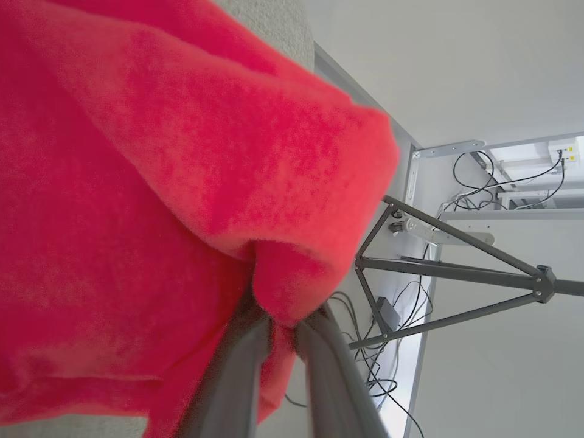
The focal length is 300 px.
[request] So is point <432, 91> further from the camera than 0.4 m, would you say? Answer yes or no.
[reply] yes
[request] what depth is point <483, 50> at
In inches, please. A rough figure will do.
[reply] 22
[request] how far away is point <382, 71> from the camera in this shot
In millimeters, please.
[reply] 626
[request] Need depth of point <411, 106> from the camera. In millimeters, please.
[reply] 712
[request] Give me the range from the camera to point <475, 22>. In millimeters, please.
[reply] 497
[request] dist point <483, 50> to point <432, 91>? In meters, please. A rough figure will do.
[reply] 0.12
